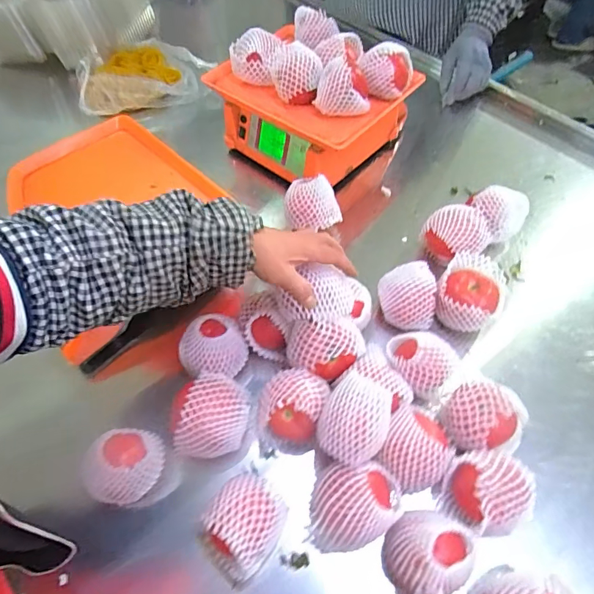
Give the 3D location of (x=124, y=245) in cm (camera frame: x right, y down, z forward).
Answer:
(-15.1, -4.5, 37.1)

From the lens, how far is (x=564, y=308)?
0.595m

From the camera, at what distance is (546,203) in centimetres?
71.2

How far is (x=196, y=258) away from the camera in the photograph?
40.2cm

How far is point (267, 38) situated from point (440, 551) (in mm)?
735

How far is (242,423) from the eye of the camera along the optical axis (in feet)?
1.524

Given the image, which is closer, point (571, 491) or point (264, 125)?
point (571, 491)

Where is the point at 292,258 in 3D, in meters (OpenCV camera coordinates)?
(-0.005, -0.041, 0.455)

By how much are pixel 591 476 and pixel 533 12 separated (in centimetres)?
237.0

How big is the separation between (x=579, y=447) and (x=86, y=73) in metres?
1.056

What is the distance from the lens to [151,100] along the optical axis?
34.64 inches

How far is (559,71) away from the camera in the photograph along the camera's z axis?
7.440ft

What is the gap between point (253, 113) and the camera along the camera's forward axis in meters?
0.695

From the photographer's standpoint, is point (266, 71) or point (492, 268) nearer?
point (492, 268)

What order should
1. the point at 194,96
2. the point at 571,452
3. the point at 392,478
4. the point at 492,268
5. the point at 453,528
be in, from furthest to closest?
1. the point at 194,96
2. the point at 492,268
3. the point at 571,452
4. the point at 392,478
5. the point at 453,528

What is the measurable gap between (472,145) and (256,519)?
80.7 cm

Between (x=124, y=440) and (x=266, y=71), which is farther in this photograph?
(x=266, y=71)

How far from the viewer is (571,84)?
2.173 metres

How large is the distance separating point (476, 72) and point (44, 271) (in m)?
0.828

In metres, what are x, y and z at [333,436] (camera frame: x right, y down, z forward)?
(0.037, 0.140, 0.424)

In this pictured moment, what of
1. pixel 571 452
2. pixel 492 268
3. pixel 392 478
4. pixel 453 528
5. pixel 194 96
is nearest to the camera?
pixel 453 528

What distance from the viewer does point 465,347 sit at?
0.562 metres

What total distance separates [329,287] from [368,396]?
0.440 ft
